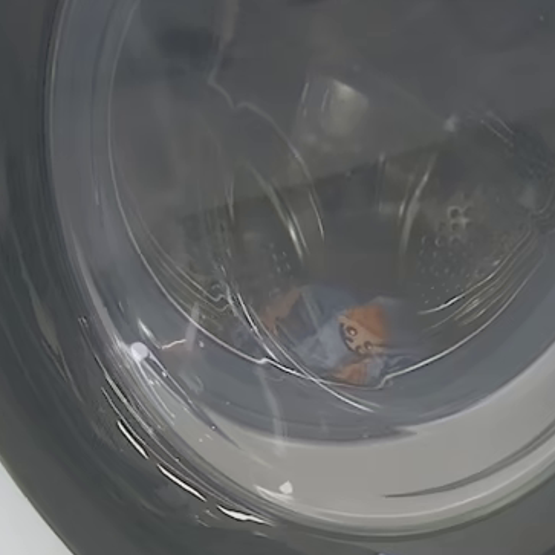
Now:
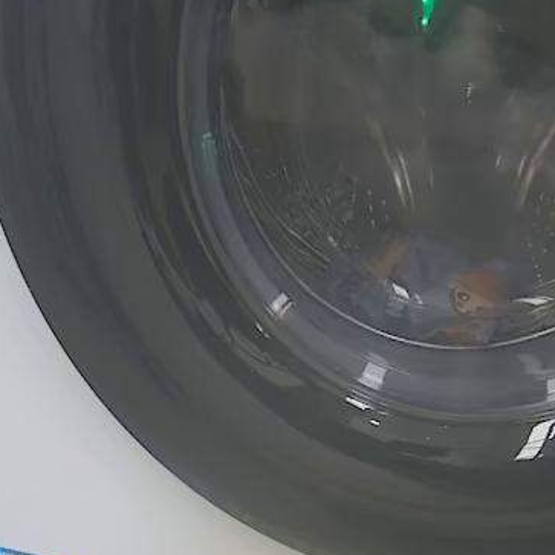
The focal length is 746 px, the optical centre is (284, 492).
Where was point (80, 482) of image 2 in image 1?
[13, 530]
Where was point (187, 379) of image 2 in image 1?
[105, 422]
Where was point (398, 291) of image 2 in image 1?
[288, 327]
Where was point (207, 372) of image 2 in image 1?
[122, 413]
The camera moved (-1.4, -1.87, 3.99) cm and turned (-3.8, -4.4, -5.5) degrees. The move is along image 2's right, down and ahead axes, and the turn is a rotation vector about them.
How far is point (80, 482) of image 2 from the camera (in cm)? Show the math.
In image 1: (13, 530)
Lens distortion: small
Without the rotation = (13, 530) rotated by (3.8, 4.4, 5.5) degrees = (76, 457)
Disparity in y = 457 - 482 = -25 px
Pixels from centre = 457 - 492 = -35 px
Depth = (focal length · move down - pixels from centre · move ahead) / disparity = (746 · (-1.87) - (-35) · 3.99) / (-25) = (-1395.02 - (-139.65)) / (-25) = -1255.37 / (-25) = 50.2 cm
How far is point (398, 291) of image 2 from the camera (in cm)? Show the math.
In image 1: (288, 327)
Lens distortion: small
Without the rotation = (288, 327) rotated by (3.8, 4.4, 5.5) degrees = (364, 277)
Disparity in x = 364 - 398 = -34 px
Pixels from centre = 364 - 284 = 80 px
Depth = (focal length · move right - pixels from centre · move ahead) / disparity = (746 · (-1.4) - 80 · 3.99) / (-34) = (-1044.4 - 319.2) / (-34) = -1363.6 / (-34) = 40.1 cm
